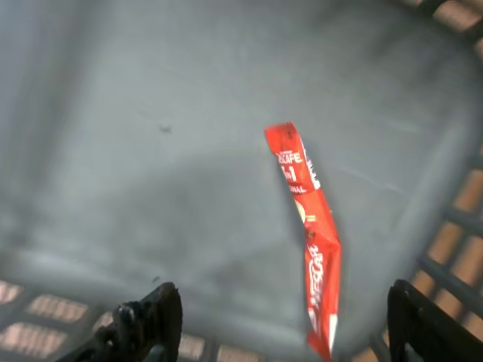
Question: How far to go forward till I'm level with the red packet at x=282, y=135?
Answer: 12.0cm.

